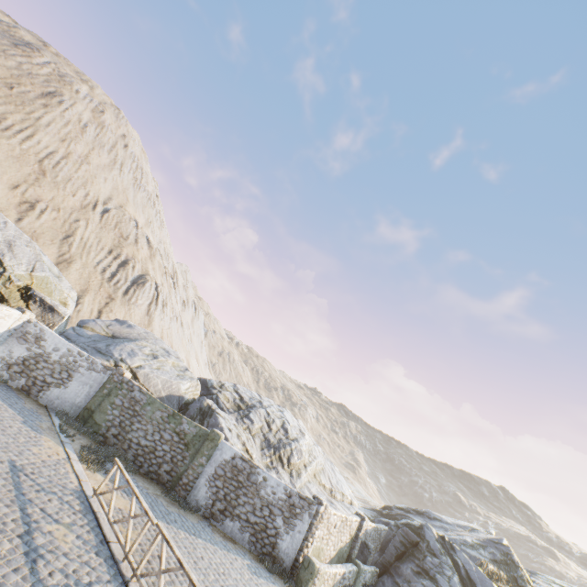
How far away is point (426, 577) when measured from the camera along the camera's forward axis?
16.6 metres

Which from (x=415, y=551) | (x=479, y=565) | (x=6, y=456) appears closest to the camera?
(x=6, y=456)

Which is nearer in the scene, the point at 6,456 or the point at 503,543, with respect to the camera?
the point at 6,456

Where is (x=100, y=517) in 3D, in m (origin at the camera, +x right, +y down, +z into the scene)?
(-5.96, 6.92, 9.05)

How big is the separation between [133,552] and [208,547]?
3.77 m

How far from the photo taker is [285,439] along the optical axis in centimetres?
2331

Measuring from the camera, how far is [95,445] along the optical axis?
44.0 ft

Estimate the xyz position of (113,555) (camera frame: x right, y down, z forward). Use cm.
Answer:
(-487, 708, 794)

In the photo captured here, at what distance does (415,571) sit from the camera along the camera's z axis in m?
17.3

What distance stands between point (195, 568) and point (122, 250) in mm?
48173

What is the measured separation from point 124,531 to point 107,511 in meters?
0.82

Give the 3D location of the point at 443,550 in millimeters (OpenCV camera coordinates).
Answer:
(9341, 16025, 18281)

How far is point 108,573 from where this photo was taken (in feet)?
24.0

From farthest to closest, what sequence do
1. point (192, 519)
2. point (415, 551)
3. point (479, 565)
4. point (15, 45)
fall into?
point (15, 45) > point (479, 565) > point (415, 551) > point (192, 519)

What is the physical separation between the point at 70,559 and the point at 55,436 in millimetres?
7205

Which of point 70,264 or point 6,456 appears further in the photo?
point 70,264

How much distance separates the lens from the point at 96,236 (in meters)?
44.6

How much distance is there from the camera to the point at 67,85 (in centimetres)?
5641

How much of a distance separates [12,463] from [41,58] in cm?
7702

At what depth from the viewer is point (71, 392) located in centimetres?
1530

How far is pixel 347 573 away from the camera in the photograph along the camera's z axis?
15.2 meters

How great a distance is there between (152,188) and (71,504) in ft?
277

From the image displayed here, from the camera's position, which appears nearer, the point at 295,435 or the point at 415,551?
the point at 415,551
